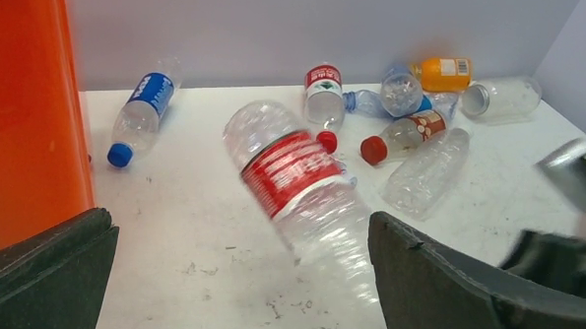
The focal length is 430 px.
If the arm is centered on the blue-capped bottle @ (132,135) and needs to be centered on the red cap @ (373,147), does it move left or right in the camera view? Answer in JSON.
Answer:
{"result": "right"}
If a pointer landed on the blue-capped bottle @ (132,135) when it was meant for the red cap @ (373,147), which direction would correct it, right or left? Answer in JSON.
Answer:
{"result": "right"}
